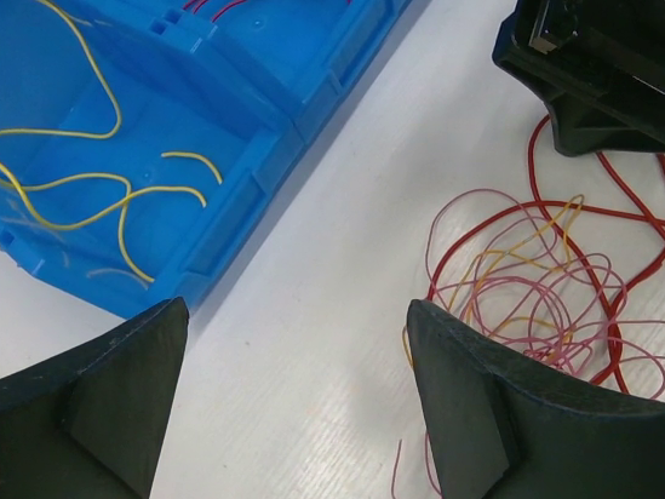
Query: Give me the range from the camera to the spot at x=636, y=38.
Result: 187 millimetres.
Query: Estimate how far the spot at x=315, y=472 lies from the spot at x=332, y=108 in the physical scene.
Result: 235 millimetres.
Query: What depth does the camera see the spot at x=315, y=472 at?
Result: 279 millimetres.
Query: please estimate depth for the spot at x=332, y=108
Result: 326 millimetres.
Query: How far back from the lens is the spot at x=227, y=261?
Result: 306 millimetres.
